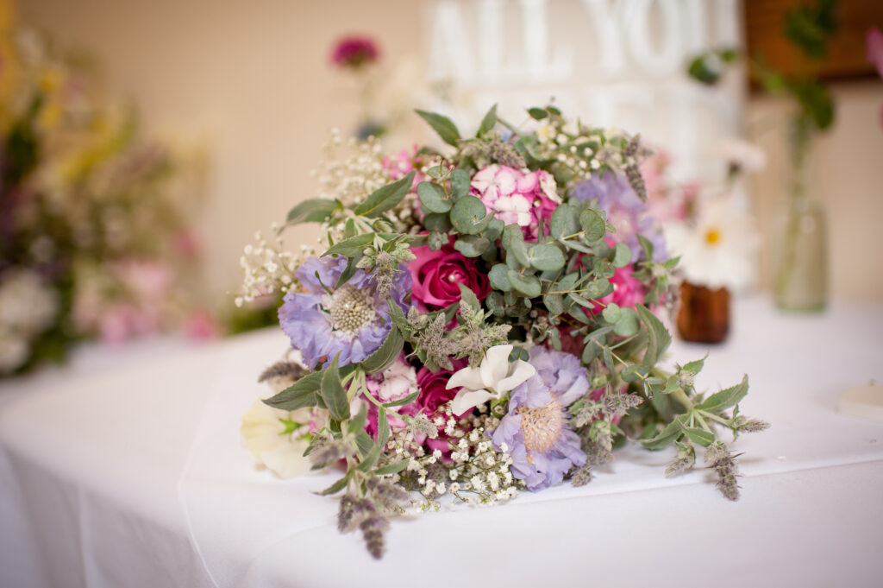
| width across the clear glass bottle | 5.0 cm |
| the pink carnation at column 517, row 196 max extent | 4.5 cm |
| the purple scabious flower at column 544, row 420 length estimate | 7.2 cm |
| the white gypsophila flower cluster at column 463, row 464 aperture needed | 6.3 cm |
